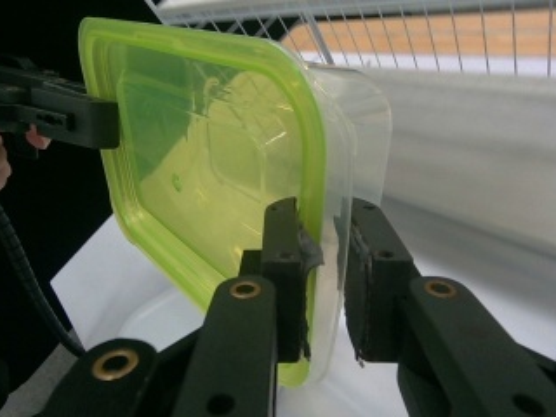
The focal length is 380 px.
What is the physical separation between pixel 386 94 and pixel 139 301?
361 millimetres

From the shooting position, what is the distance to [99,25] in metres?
0.17

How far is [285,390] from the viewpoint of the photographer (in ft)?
0.96

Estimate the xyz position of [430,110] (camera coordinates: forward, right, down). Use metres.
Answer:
(0.364, 0.149, -0.096)

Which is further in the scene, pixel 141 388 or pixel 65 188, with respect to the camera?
pixel 65 188

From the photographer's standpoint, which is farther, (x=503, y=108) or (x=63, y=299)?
(x=63, y=299)

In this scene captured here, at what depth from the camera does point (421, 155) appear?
1.109ft

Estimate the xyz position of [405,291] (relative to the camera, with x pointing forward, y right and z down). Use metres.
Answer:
(0.075, 0.026, 0.017)

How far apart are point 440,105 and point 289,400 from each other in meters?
0.30

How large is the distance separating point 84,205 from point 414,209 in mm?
1112

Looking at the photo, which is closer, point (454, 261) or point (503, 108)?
point (454, 261)

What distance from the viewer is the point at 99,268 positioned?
0.51 metres

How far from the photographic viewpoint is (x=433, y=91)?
1.229ft

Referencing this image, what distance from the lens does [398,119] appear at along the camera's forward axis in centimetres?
37.8

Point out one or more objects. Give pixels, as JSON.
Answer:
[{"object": "container", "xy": [207, 148]}]

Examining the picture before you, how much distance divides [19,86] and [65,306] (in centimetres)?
38.0

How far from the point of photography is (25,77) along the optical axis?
0.671 ft

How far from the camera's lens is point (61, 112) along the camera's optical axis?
183 mm
